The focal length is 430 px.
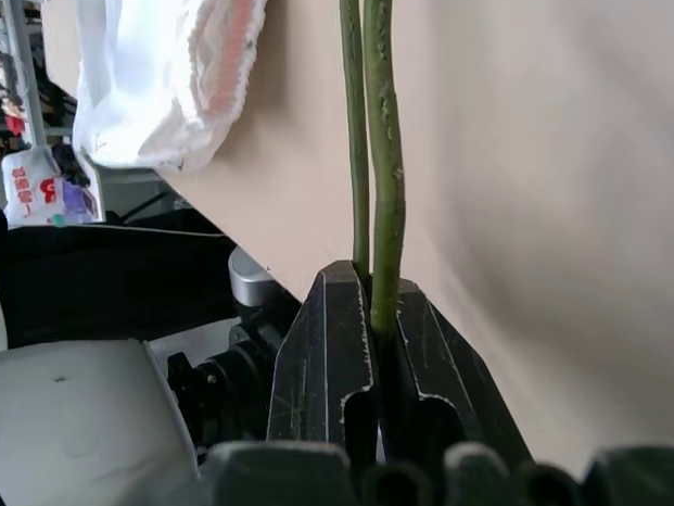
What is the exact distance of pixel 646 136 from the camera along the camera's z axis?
0.081 metres

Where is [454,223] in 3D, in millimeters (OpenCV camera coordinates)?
(32, -8, 118)

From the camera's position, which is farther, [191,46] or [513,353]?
[191,46]

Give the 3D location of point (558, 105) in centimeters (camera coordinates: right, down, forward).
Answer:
(4.7, -3.1, 9.1)

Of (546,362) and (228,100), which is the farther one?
(228,100)

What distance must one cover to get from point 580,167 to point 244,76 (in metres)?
0.122

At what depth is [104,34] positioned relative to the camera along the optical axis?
0.269 m

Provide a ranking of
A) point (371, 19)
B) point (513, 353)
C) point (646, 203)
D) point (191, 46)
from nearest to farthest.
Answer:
point (371, 19) → point (646, 203) → point (513, 353) → point (191, 46)

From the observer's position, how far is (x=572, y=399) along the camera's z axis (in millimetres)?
102

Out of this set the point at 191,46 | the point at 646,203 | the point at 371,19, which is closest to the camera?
the point at 371,19

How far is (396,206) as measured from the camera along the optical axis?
6.4 cm

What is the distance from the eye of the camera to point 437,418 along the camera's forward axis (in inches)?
2.36

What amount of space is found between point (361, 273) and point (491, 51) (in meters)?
0.062

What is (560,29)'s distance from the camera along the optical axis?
3.46 inches

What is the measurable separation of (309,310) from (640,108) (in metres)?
0.072

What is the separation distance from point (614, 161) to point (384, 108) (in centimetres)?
5.5

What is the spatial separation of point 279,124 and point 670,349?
0.142 meters

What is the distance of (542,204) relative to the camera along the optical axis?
98 mm

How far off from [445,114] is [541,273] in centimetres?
4.7

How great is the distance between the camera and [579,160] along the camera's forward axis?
90 millimetres

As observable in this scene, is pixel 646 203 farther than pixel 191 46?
No

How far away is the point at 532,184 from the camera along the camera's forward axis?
0.099 meters

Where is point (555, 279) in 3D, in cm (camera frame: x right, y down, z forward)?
(5.1, 0.6, 10.0)
